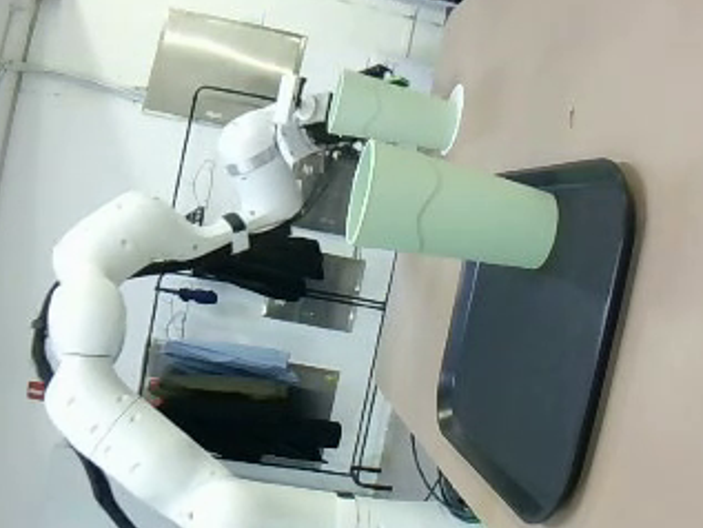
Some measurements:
How far apart, point to point, are point (353, 438) and point (233, 358) (metres)? Digits only.
0.81
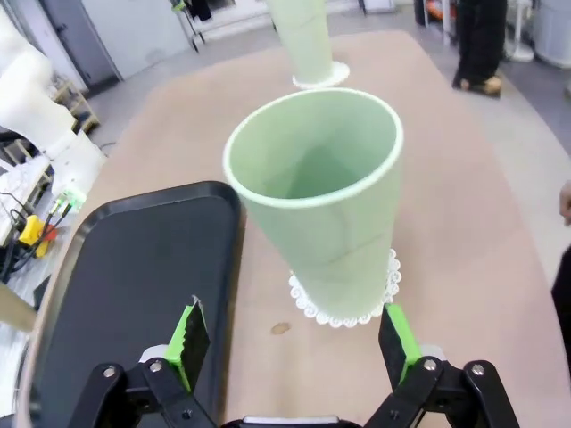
How far apart, point to point, are point (477, 213) and point (346, 196) (metres)? Digits only.
0.22
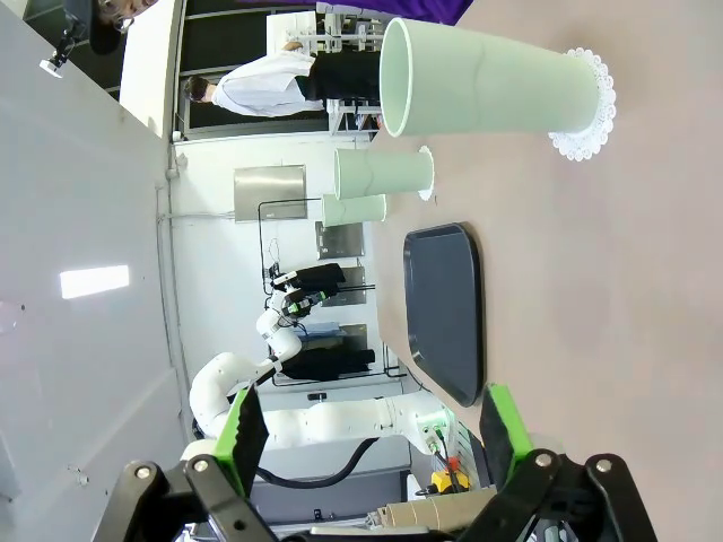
How far apart, point to point, are point (473, 478) and point (321, 500) (metres)? Digits only.
4.38
